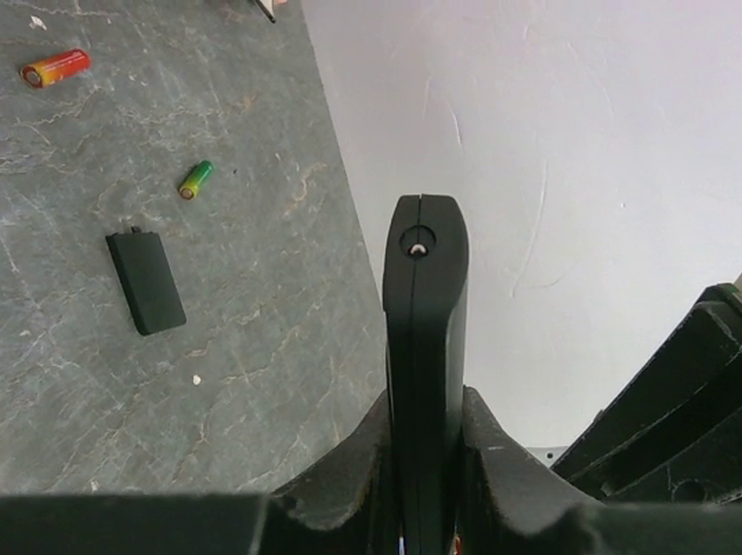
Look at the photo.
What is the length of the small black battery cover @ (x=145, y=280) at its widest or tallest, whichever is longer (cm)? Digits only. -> 5.7
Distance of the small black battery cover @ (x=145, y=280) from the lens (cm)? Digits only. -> 30.0
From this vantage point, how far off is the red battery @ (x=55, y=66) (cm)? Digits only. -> 26.5
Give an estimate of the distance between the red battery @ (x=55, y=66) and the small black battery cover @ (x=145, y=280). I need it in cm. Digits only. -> 11.2
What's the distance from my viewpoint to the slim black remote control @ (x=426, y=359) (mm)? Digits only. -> 85
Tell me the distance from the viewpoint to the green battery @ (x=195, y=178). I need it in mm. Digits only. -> 367
